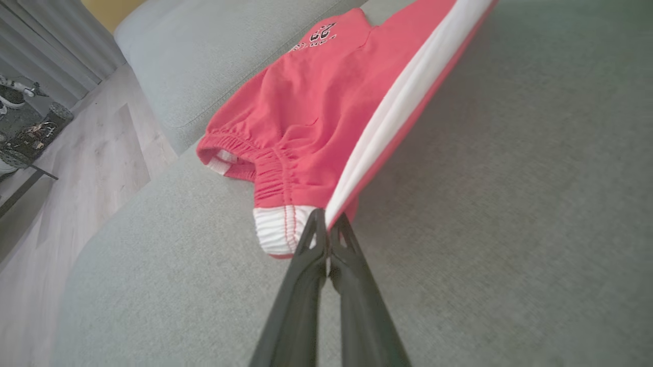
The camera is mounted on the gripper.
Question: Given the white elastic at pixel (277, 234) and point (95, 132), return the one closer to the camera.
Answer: white elastic at pixel (277, 234)

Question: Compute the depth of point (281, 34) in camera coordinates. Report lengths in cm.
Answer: 49.4

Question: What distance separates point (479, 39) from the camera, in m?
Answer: 0.216

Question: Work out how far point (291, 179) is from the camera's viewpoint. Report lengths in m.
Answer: 0.148

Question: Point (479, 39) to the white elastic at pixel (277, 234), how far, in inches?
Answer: 9.5

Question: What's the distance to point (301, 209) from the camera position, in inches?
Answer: 5.2

